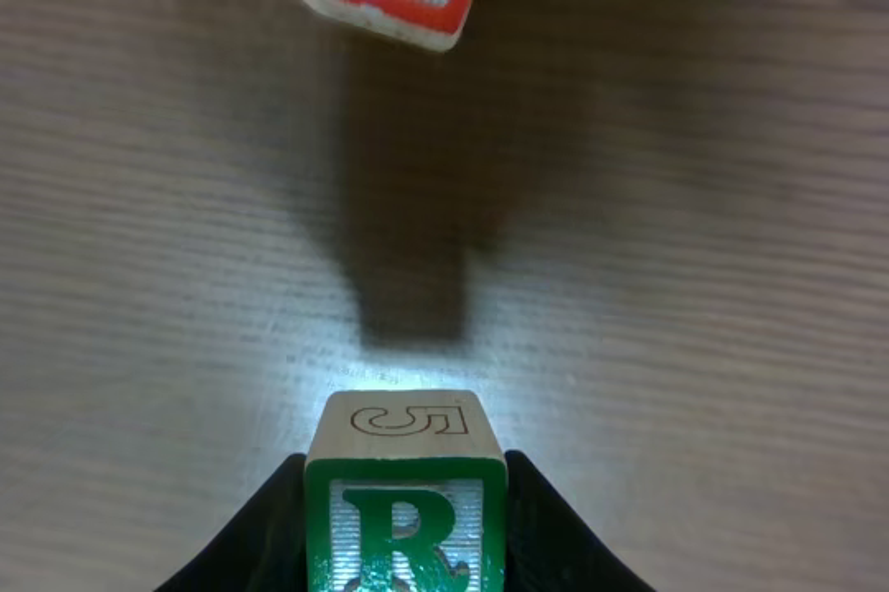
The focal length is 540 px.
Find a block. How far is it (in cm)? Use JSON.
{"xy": [404, 469], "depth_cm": 7.3}
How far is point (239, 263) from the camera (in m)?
0.13
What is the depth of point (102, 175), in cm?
12.1
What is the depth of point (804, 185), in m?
0.12
